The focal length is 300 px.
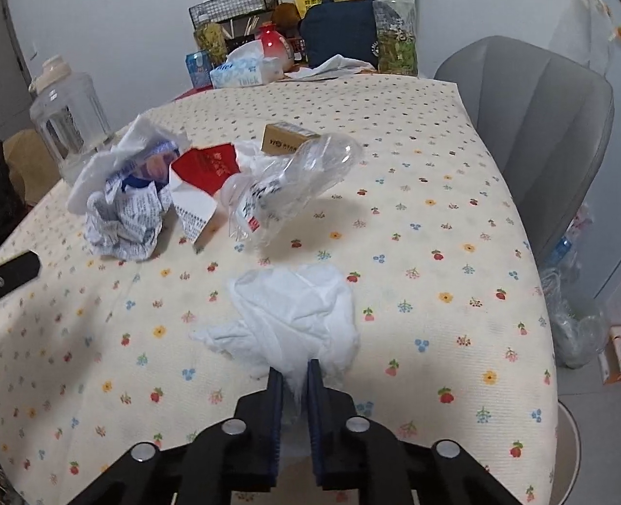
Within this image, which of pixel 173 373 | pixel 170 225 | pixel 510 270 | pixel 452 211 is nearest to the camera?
pixel 173 373

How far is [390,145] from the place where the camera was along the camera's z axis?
0.285 metres

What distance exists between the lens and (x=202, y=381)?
0.130 meters

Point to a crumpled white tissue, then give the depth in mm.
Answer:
(295,310), 143 mm

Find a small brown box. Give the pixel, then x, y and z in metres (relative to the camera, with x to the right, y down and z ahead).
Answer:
(285, 137), at (-0.020, -0.098, 0.240)

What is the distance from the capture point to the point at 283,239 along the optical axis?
0.645 feet

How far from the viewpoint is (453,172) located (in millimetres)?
243

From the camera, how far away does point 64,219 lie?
0.291 metres

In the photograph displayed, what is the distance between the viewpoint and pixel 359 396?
11.9 cm

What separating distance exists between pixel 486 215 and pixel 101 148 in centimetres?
52.1

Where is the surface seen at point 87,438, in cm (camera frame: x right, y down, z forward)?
(-12.3, 9.9, 10.5)

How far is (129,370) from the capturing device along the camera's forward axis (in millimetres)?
136

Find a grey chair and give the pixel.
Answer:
[532, 121]

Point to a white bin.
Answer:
(569,444)

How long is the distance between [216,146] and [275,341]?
165mm

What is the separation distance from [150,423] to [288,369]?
0.078m

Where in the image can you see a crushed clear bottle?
(290, 179)

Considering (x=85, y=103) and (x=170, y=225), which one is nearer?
(x=170, y=225)

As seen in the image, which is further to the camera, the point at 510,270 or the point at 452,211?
the point at 452,211

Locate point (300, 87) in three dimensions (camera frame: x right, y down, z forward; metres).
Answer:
(-0.013, -0.313, 0.499)

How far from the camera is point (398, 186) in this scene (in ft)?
0.753

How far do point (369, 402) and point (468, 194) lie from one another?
185 millimetres
